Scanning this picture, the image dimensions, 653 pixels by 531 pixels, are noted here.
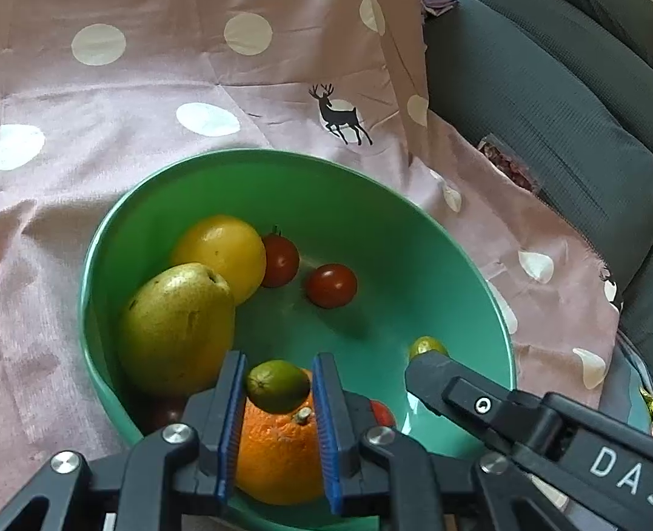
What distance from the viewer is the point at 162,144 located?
292mm

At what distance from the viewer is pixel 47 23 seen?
27.2 centimetres

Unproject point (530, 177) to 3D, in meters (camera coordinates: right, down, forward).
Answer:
(0.327, -0.138, 0.518)

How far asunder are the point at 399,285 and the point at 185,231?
0.463 feet

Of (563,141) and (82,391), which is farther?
(563,141)

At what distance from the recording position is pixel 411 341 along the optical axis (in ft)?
0.779

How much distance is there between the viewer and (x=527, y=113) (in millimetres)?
561

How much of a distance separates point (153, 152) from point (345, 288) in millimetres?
197

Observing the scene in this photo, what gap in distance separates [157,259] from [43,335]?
71 millimetres

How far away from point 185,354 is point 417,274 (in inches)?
6.14

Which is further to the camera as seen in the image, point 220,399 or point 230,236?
point 230,236

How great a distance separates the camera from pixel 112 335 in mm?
134

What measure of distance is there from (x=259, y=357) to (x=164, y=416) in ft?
0.236

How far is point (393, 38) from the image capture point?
51.3 cm

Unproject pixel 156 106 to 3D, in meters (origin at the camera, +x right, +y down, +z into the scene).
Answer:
(-0.169, -0.163, 0.325)

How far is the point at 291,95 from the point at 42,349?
42.6 cm

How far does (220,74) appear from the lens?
406 mm

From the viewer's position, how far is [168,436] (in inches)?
2.87

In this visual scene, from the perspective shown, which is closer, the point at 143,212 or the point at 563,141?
the point at 143,212

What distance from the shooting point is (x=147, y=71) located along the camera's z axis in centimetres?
35.1

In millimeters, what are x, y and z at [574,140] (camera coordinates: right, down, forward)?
(453, -222, 535)

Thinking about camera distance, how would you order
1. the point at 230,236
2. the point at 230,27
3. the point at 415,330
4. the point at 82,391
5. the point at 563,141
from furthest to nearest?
the point at 563,141
the point at 230,27
the point at 415,330
the point at 230,236
the point at 82,391

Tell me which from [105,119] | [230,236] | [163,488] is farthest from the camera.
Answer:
[105,119]
